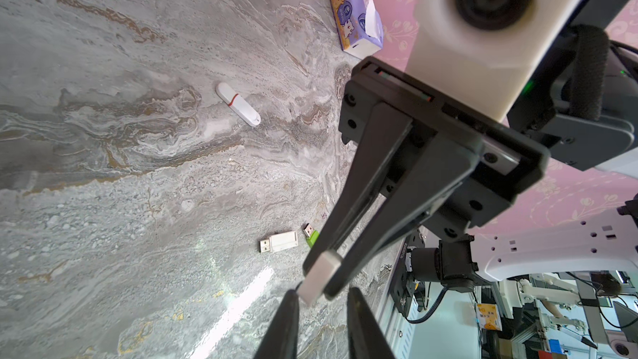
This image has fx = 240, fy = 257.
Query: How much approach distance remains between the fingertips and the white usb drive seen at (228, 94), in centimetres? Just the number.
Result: 20.9
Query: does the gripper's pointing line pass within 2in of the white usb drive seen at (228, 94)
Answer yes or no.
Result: No
